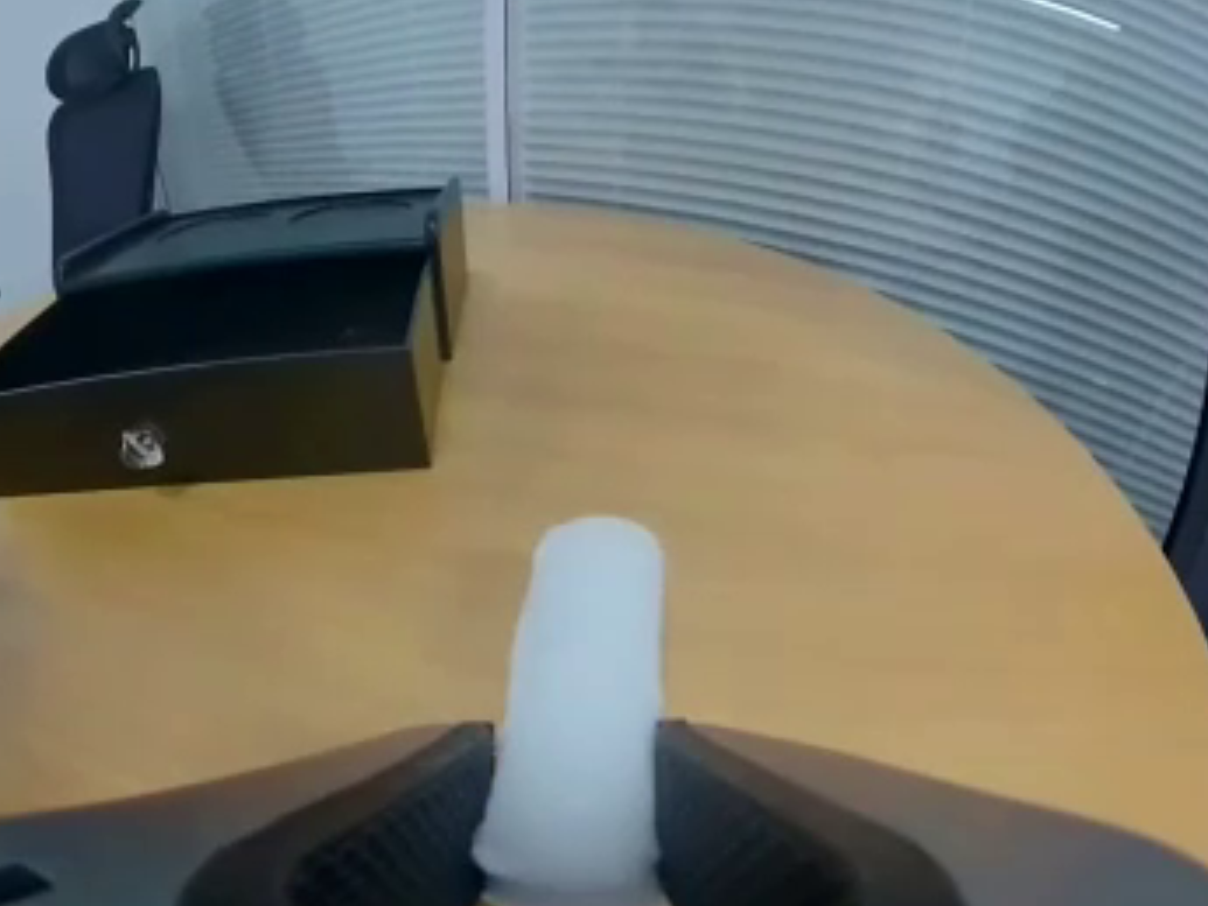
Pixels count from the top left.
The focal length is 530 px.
Width of the white cylinder please. 1.2 inches
